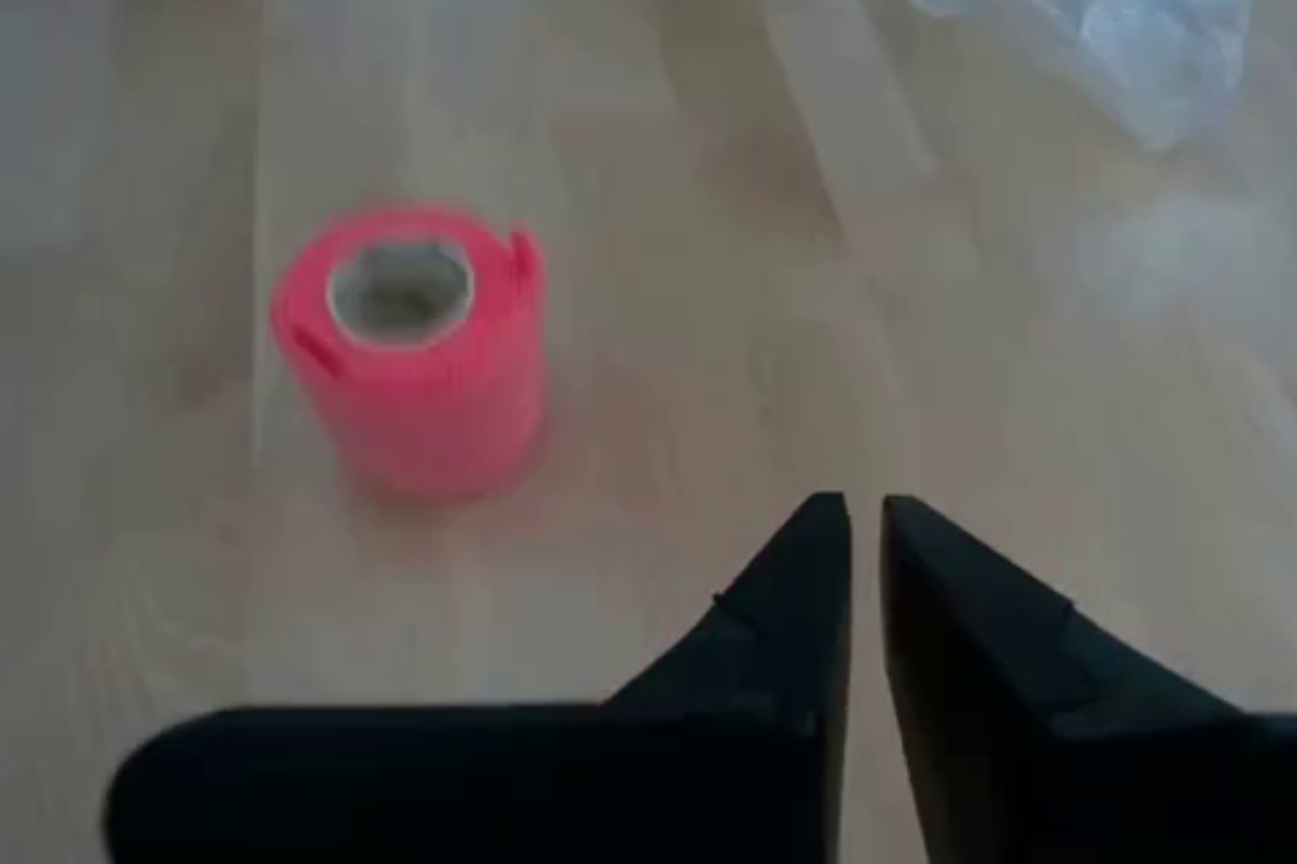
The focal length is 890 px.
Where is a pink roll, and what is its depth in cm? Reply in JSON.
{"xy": [404, 317], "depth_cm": 18.8}
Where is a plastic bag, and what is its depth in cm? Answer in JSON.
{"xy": [1118, 4], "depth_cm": 39.0}
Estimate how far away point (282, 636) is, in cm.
19.5
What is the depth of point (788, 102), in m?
0.318
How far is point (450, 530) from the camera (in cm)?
21.5
